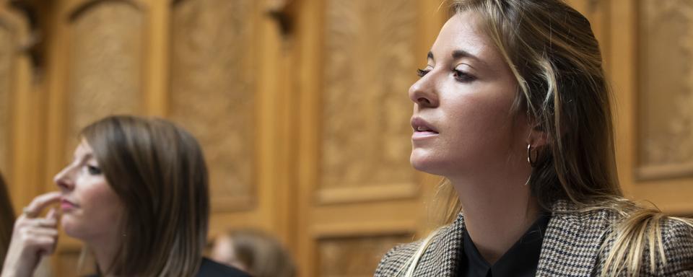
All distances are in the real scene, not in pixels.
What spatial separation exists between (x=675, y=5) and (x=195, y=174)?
1.74 m

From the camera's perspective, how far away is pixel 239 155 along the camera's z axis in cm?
810

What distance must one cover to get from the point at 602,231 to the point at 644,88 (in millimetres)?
2766

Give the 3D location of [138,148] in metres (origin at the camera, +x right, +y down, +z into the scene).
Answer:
(-0.58, 0.03, 4.95)

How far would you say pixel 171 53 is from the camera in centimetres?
860

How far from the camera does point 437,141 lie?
3217mm

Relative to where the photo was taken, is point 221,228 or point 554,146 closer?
point 554,146

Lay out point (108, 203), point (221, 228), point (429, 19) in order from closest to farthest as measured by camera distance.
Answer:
1. point (108, 203)
2. point (429, 19)
3. point (221, 228)

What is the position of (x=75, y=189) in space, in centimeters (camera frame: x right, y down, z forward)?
(-75, 14, 492)

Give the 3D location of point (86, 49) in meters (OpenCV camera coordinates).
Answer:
(-1.37, -0.47, 9.44)

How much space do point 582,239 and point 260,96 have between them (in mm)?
4879

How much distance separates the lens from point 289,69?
7741 millimetres

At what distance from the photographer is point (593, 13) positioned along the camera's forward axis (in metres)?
6.07

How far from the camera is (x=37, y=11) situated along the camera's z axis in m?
9.62

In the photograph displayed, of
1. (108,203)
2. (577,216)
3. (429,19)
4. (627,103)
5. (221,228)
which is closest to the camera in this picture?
(577,216)

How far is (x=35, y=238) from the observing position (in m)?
5.21

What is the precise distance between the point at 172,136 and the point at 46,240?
54 centimetres

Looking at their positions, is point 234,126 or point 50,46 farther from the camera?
point 50,46

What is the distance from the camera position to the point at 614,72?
5.87 metres

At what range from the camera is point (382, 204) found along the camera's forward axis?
7.09 metres

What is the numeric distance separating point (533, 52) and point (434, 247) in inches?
20.5

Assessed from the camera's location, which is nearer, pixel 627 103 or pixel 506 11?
pixel 506 11

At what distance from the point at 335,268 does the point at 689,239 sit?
14.3 feet
